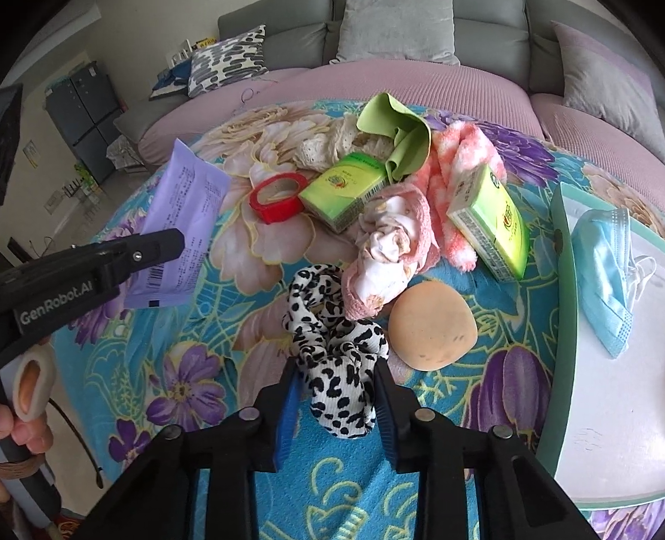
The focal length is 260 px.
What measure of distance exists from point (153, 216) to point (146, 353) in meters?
0.118

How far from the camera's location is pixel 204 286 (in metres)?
0.198

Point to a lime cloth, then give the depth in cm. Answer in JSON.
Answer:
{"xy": [393, 130], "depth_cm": 19.8}

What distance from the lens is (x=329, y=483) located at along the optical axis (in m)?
0.101

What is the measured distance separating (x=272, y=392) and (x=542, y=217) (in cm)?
24.0

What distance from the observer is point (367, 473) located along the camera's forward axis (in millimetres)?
102

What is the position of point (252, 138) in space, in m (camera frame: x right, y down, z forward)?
(-0.116, -0.195, 0.341)

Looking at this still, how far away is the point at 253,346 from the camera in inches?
6.19

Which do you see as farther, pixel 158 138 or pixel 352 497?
pixel 158 138

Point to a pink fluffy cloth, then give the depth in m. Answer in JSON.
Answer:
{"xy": [458, 173], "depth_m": 0.154}

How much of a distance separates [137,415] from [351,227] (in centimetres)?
22.5

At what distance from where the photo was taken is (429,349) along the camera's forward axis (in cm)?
12.2

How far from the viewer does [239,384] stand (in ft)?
0.464

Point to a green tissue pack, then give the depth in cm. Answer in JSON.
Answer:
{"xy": [344, 191], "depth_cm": 19.2}

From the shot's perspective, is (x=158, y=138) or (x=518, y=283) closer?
(x=518, y=283)

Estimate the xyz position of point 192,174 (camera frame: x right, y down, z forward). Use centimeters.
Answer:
(-8.7, -6.1, 14.2)

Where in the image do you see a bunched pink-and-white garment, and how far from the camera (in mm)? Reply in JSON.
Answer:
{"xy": [389, 250], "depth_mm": 121}

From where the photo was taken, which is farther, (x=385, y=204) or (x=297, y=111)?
(x=297, y=111)

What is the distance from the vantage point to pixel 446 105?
344 mm

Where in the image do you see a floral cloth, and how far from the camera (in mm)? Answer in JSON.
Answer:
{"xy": [226, 336], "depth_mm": 166}

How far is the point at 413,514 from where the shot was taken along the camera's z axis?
0.272 feet

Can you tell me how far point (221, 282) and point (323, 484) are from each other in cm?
16.2

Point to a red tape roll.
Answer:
[277, 197]
